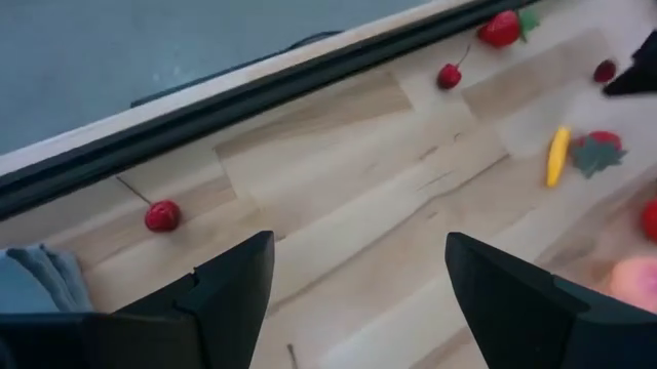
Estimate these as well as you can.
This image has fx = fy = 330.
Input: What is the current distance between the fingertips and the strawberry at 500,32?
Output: Roughly 12.2 inches
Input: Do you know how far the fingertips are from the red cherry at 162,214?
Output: Roughly 6.4 inches
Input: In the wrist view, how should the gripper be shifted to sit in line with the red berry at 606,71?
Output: 11.0 inches right and 2.1 inches up
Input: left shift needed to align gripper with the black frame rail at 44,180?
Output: Yes
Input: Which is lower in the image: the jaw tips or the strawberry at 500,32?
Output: The jaw tips
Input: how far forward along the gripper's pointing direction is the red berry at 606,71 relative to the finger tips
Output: Roughly 10.8 inches
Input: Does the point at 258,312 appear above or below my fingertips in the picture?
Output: Below
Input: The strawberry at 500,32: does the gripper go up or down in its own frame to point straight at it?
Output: Up
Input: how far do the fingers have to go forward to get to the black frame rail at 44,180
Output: Roughly 3.9 inches
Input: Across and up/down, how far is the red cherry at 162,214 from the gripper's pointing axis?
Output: 4.8 inches left and 1.4 inches down
